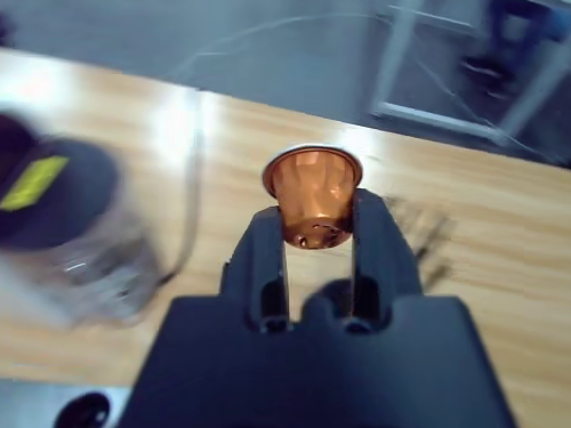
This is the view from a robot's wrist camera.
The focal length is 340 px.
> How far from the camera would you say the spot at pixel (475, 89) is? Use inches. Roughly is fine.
81 in
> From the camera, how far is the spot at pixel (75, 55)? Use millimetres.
1833 mm
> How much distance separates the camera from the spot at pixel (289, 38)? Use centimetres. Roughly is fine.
216 cm
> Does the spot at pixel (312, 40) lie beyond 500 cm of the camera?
no
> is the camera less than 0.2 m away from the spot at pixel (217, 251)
no
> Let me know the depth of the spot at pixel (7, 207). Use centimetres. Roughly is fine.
24 cm
